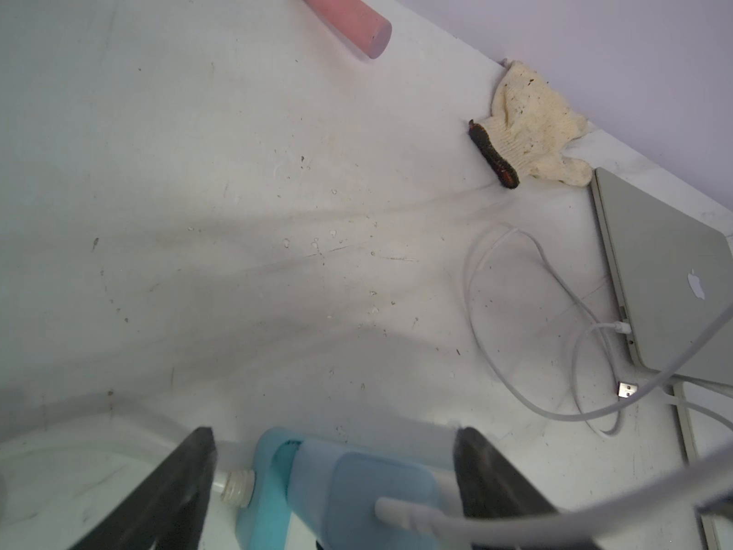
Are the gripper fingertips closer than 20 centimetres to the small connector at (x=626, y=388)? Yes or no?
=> no
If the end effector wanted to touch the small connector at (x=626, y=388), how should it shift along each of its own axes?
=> 26.4 centimetres right, 13.1 centimetres down and 14.6 centimetres forward
